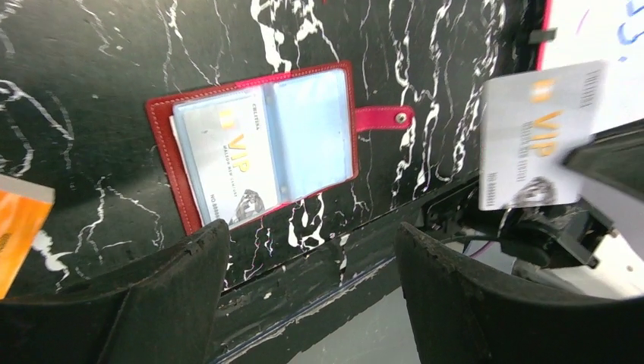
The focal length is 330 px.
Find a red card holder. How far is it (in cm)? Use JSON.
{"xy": [374, 117], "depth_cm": 29.7}
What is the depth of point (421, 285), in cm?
11.0
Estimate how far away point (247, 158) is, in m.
0.232
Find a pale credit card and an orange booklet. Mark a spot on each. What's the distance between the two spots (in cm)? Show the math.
Pale credit card: pixel (542, 102), depth ≈ 16.8 cm
Orange booklet: pixel (25, 196), depth ≈ 15.5 cm
Difference in the image plane ≈ 26.0 cm
Depth difference = 16.8 − 15.5 = 1.3 cm
Total distance = √(difference in the image plane² + depth difference²) = √(26.0² + 1.3²) = 26.0 cm
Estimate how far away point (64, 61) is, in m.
0.165
